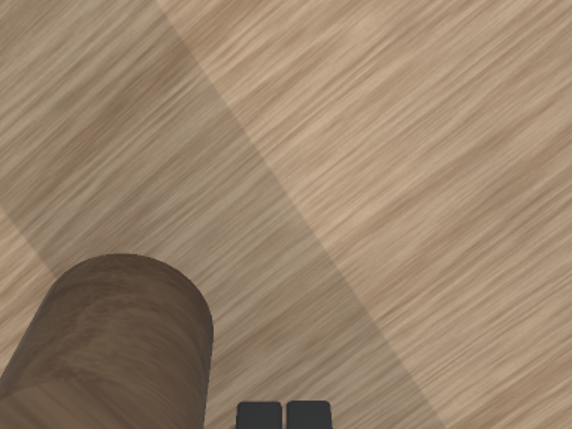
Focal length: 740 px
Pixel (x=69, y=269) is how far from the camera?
0.178 m
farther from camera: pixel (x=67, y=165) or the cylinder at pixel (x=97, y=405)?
Pixel (x=67, y=165)
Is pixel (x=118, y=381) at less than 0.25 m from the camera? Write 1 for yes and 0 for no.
1
